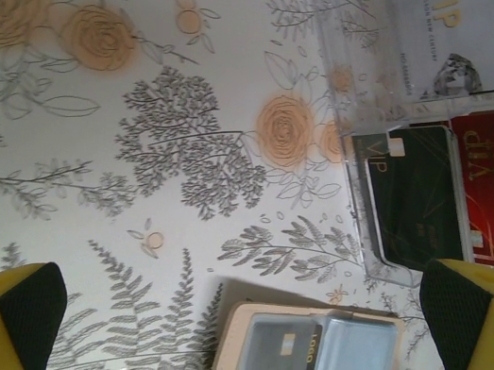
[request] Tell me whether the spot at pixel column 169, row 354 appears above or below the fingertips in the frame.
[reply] The spot at pixel column 169, row 354 appears below the fingertips in the frame.
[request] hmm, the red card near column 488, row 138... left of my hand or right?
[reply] To bring the tool in line with the red card near column 488, row 138, nudge it right.
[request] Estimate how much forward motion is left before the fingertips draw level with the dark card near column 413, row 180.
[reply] Projected onto the approach axis, the distance from the fingertips to the dark card near column 413, row 180 comes to 11.6 centimetres.
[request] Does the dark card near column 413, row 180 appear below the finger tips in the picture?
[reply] No.
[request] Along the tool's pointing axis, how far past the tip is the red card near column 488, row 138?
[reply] Along the tool axis, the red card near column 488, row 138 sits beyond the tool tip by 10.9 centimetres.
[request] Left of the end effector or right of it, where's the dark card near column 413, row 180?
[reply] Compared with the jaws, the dark card near column 413, row 180 is off to the right.
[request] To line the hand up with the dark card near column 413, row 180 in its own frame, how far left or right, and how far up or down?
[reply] In gripper coordinates, pointing the fingers straight at the dark card near column 413, row 180 calls for a shift of 10.3 centimetres right and 4.2 centimetres down.
